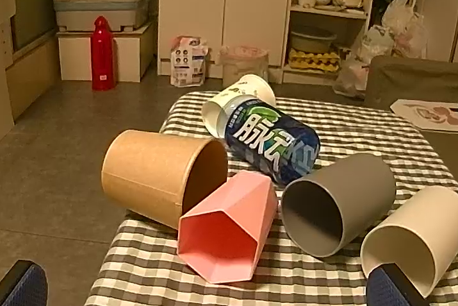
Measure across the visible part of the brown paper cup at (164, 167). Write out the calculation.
Actual size ≈ 7.4 cm
Edges: (159, 222), (168, 134)
Size in pixels = √((168 - 159)² + (222 - 134)²) = 88 px
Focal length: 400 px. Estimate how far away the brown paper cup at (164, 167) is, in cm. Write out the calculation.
Depth = focal length × actual size / size in pixels = 400 × 7.4 / 88 = 33.6 cm
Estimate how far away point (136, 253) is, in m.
0.321
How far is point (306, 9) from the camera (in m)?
2.041
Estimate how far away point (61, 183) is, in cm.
125.8
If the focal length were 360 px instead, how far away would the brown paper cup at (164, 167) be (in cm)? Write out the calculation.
Depth = focal length × actual size / size in pixels = 360 × 7.4 / 88 = 30.3 cm
